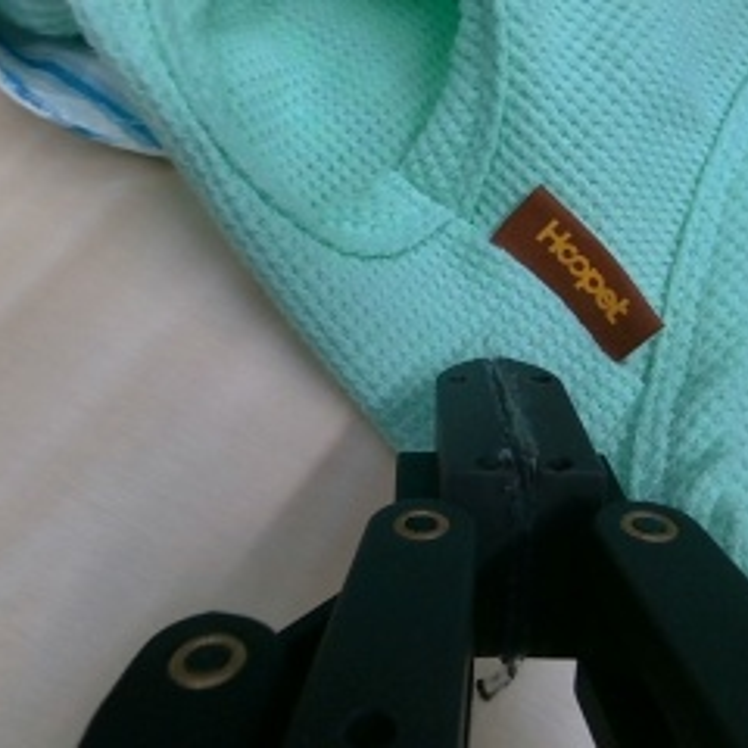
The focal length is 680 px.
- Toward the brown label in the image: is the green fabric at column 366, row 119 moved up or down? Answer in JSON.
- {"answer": "down"}
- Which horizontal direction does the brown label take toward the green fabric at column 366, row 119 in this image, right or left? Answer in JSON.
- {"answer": "left"}
